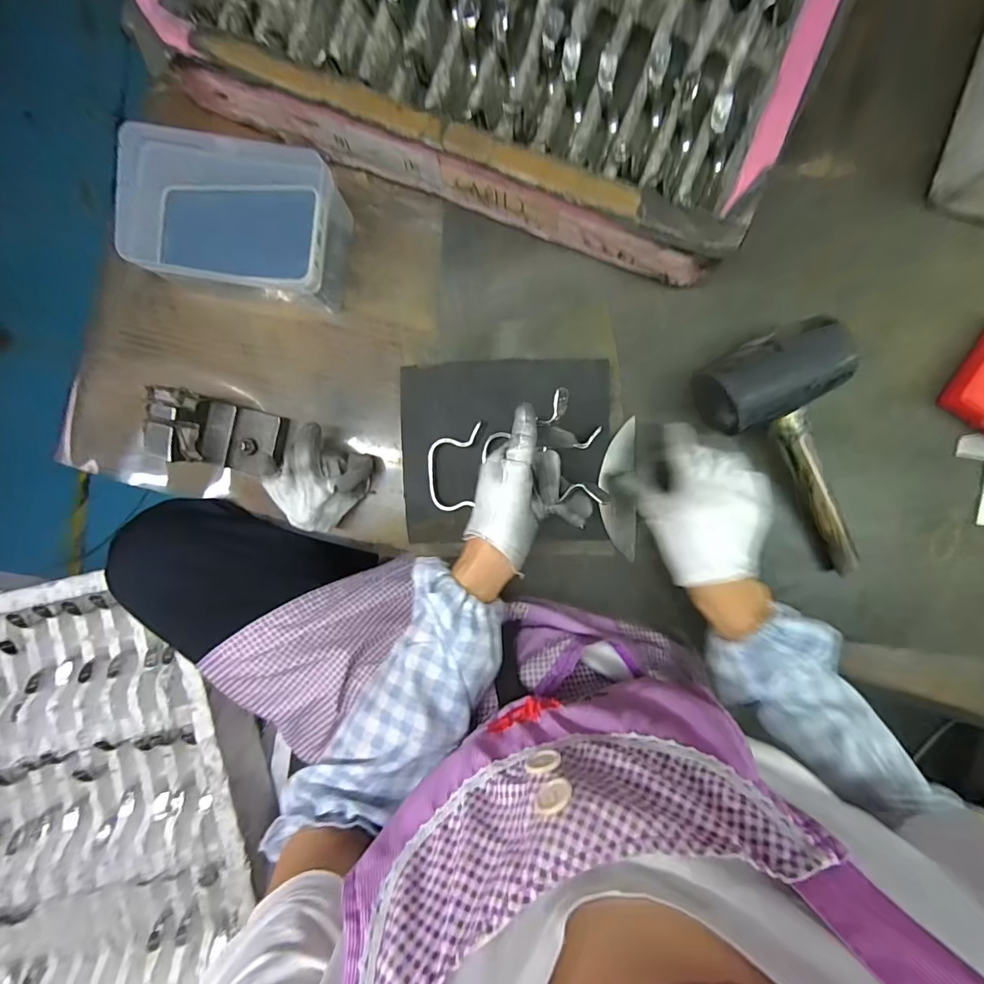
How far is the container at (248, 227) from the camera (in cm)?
42.3
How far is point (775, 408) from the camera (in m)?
0.382
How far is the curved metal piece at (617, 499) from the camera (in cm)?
45.5
